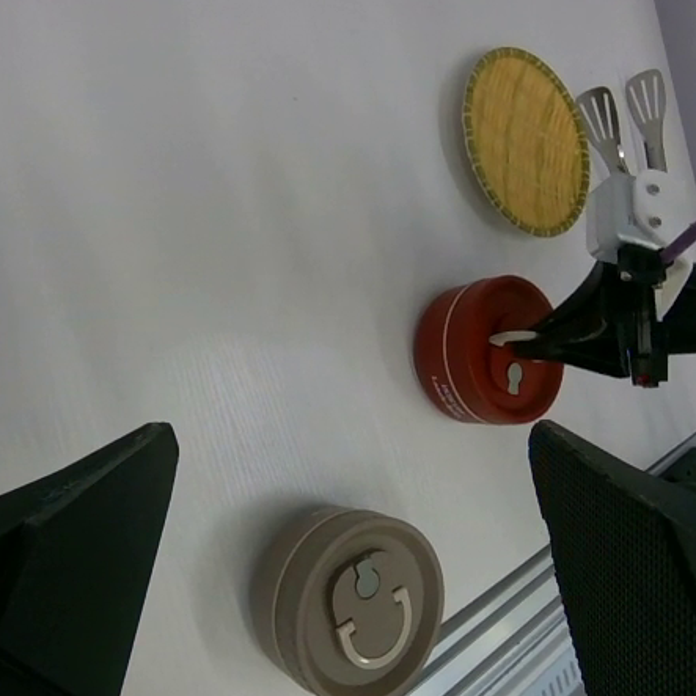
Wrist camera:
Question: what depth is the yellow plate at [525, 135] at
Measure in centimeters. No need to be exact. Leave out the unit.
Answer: 58

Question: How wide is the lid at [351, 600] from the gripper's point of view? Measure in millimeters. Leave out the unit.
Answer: 124

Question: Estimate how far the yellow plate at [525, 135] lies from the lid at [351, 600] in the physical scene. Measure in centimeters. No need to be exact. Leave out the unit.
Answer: 45

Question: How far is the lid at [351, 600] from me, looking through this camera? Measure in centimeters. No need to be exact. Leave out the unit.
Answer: 36

